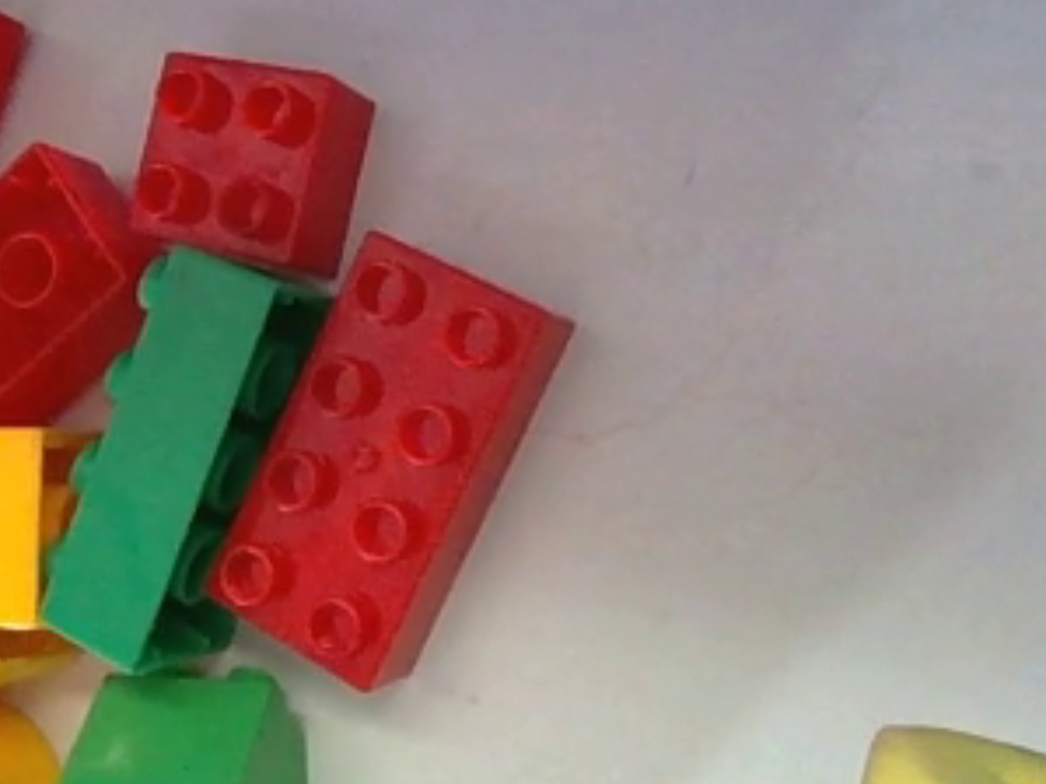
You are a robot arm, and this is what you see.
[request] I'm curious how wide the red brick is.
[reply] 3.4 cm.
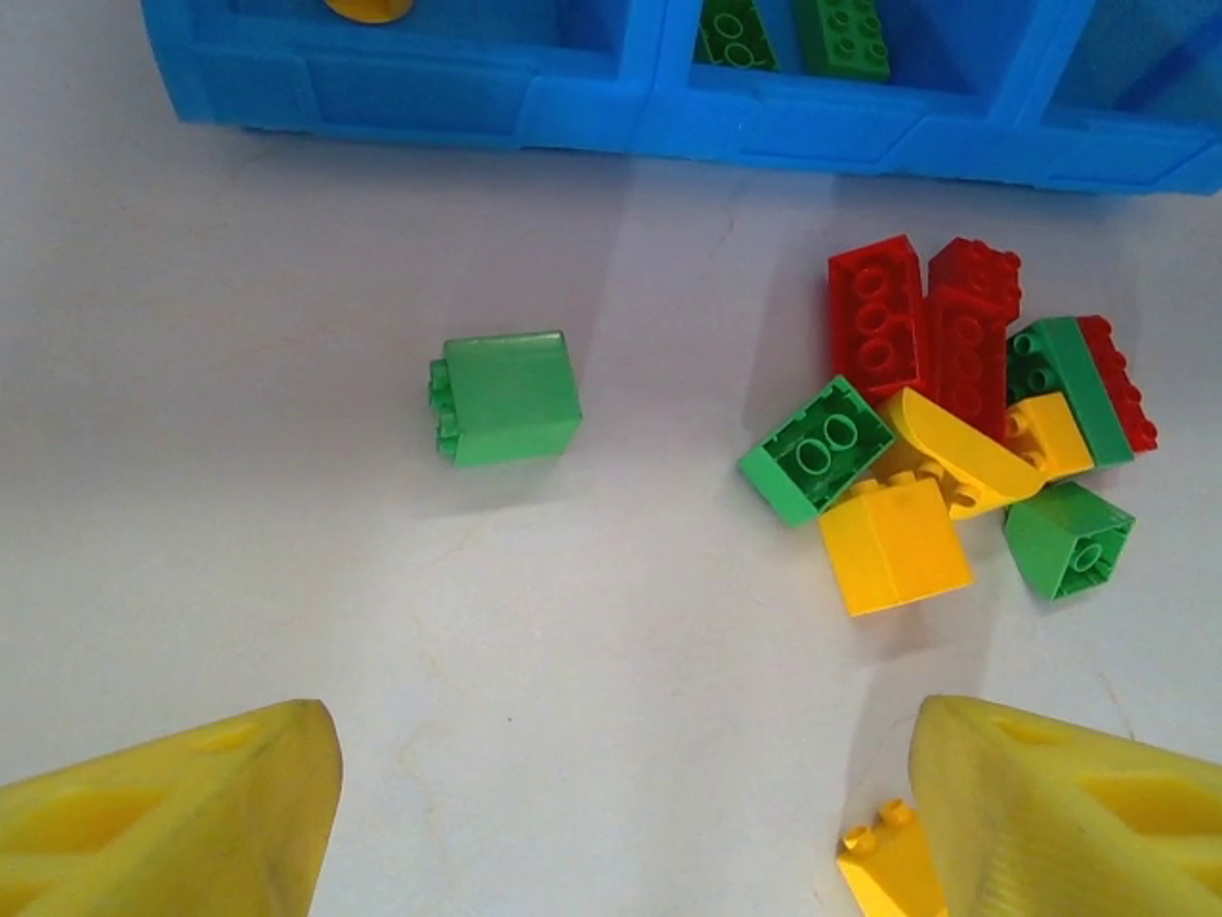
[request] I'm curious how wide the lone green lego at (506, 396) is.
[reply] 4.5 cm.
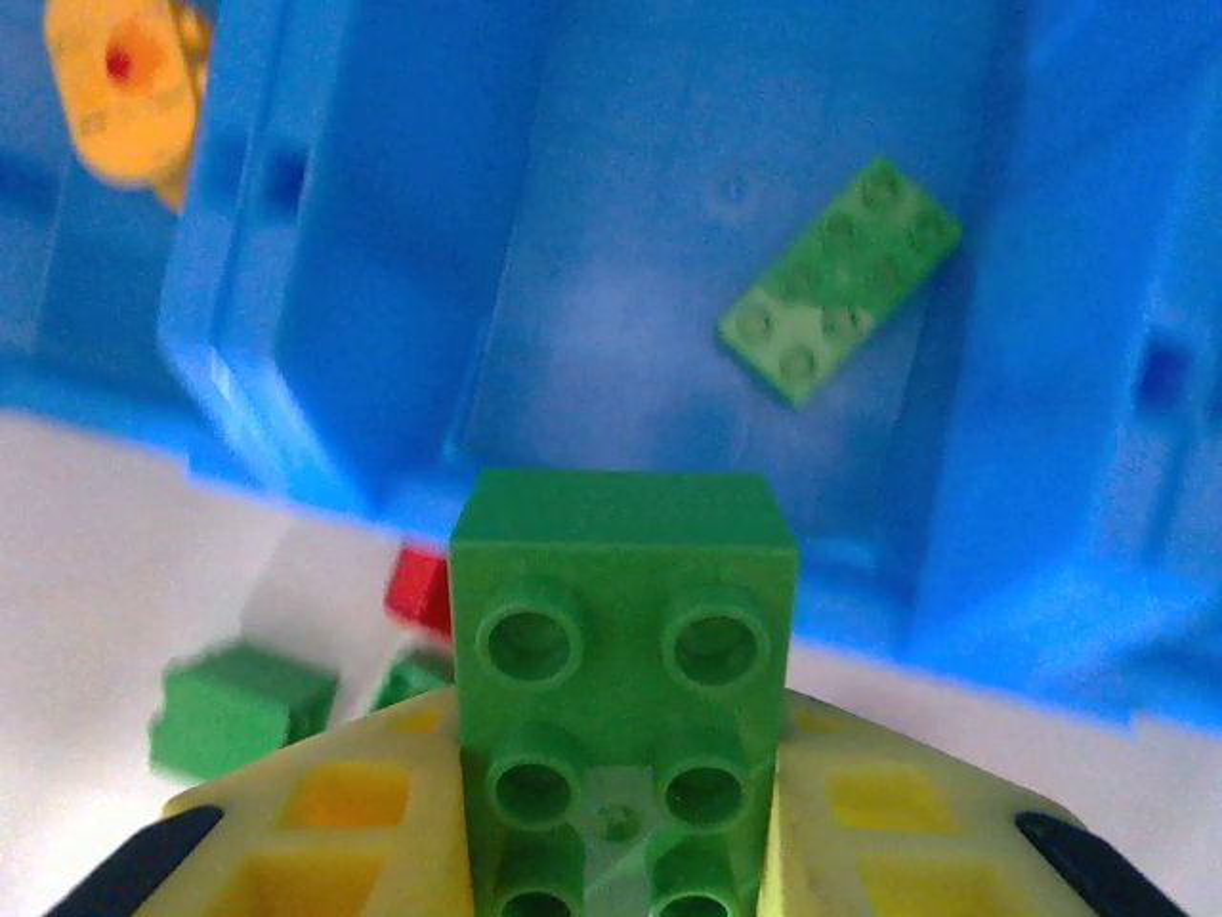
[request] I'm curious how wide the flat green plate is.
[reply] 3.3 cm.
